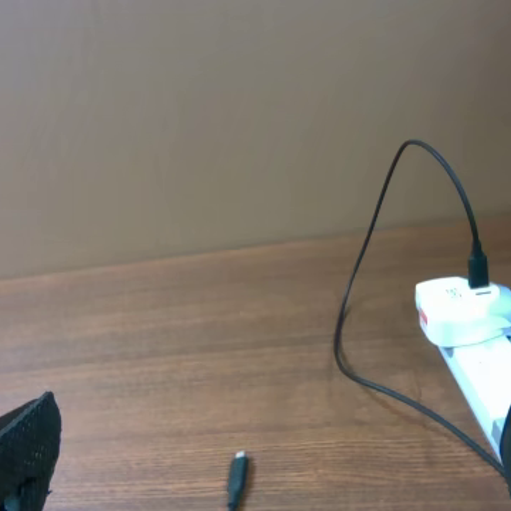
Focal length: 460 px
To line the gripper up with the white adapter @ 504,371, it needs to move 0.153 m right.
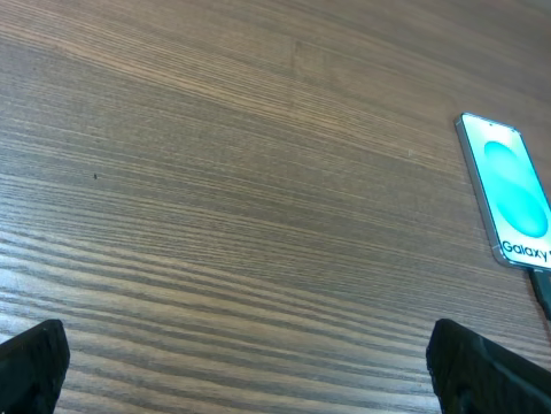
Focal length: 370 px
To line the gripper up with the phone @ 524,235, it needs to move 0.207 m right.
